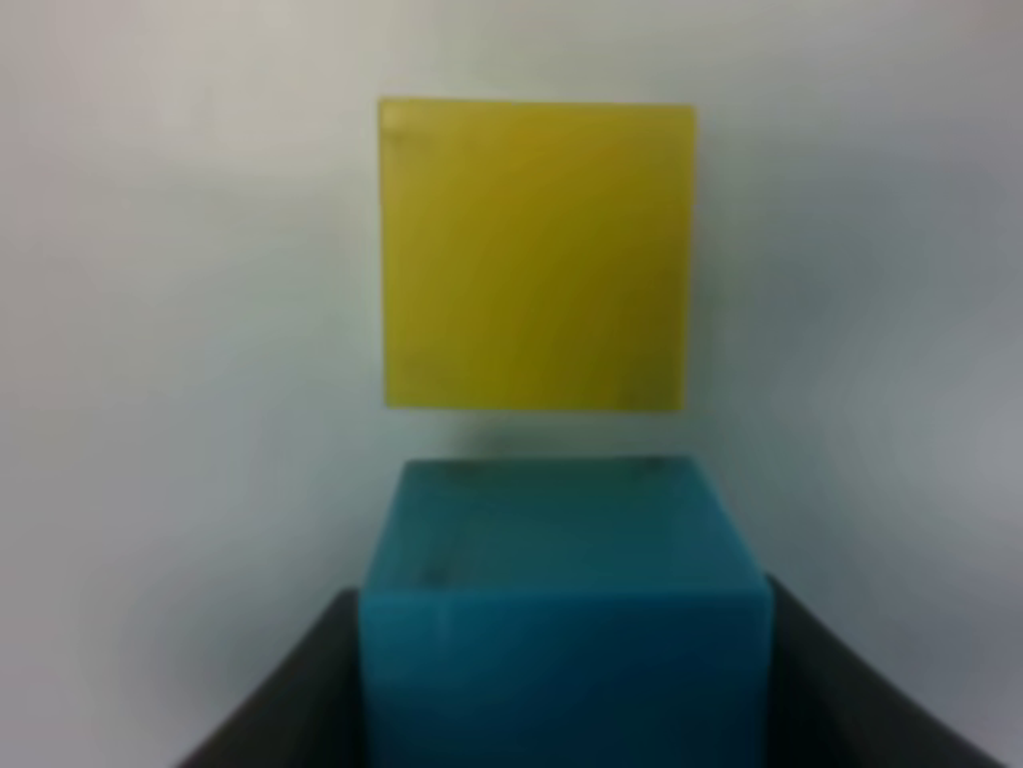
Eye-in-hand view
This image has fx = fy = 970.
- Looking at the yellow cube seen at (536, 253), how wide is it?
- 4 cm.
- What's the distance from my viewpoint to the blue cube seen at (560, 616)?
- 11 cm.
